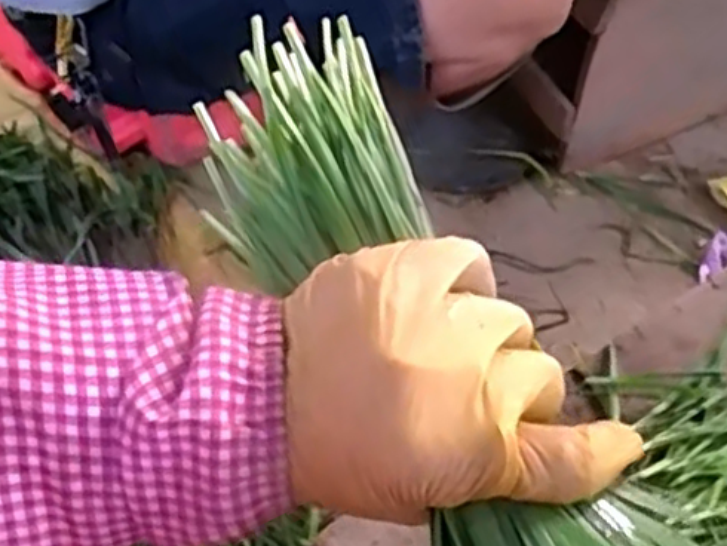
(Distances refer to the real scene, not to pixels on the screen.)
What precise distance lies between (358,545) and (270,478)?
0.293m

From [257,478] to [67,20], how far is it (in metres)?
0.639

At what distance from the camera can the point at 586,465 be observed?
261 mm

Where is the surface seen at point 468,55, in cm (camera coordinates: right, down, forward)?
(7.9, -16.1, 71.9)

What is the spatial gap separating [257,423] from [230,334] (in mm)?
30

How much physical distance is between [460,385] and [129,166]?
2.679 ft

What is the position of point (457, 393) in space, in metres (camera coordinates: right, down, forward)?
(0.027, 0.035, 0.264)

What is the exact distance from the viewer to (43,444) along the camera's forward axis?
0.280 meters

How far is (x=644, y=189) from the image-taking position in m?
1.064

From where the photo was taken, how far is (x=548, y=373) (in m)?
0.278

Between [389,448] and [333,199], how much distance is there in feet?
0.355

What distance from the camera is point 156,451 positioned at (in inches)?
10.88

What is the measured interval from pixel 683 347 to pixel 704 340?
0.018 metres

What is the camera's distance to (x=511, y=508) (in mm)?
261

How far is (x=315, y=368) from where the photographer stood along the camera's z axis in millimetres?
287

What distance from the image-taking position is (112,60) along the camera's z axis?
842 millimetres

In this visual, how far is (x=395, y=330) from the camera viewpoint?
27.0cm

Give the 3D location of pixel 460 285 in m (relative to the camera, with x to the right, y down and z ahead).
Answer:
(0.031, 0.005, 0.292)
